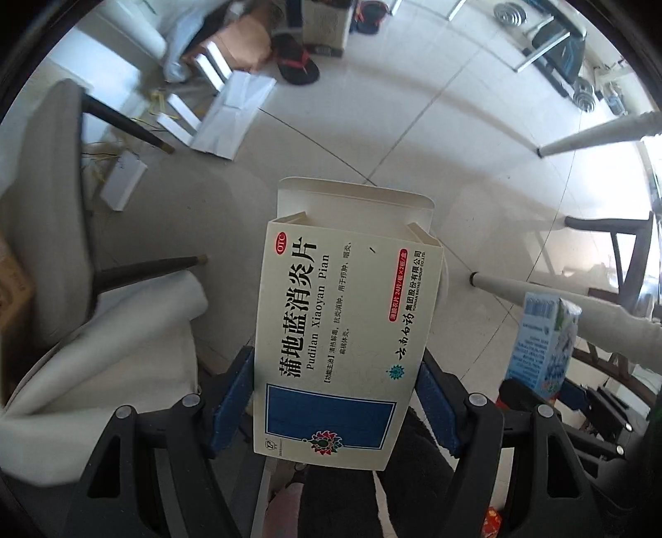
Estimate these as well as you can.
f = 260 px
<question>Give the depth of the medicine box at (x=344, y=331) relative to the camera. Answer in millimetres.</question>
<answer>93mm</answer>
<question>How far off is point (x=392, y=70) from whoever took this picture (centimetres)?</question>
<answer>53cm</answer>
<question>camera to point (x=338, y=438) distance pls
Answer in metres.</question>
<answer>0.10m</answer>
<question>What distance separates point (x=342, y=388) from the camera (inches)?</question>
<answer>4in</answer>
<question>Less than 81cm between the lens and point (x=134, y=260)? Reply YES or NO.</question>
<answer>YES</answer>
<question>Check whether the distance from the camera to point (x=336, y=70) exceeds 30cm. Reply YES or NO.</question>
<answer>YES</answer>
